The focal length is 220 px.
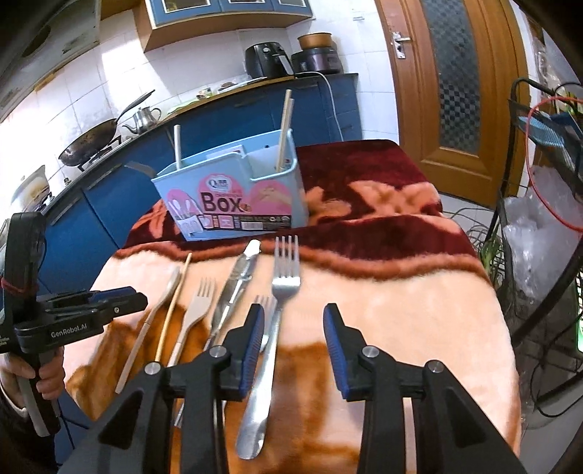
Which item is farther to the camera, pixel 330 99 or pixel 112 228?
pixel 330 99

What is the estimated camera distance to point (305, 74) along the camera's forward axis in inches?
39.94

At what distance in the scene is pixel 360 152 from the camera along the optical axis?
40.3cm

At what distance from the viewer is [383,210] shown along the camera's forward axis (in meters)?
0.273

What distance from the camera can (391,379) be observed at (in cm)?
6.2

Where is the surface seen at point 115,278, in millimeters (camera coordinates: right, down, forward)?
(-299, 42, 289)

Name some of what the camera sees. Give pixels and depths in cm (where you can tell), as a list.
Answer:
- long fork [282,288]: 20.1 cm
- wooden door [448,73]

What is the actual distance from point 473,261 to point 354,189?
0.189 m

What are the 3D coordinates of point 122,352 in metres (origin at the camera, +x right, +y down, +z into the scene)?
(-0.192, 0.113, 0.181)

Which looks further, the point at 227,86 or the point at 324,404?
the point at 227,86

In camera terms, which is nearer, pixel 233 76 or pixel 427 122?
pixel 427 122

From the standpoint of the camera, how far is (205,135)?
28.98 inches

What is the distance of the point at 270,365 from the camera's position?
14.9 centimetres

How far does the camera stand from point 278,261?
0.738 ft

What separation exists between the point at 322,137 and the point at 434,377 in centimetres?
132.0

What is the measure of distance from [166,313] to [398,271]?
0.778ft

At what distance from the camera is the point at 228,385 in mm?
66

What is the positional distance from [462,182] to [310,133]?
96.8 cm
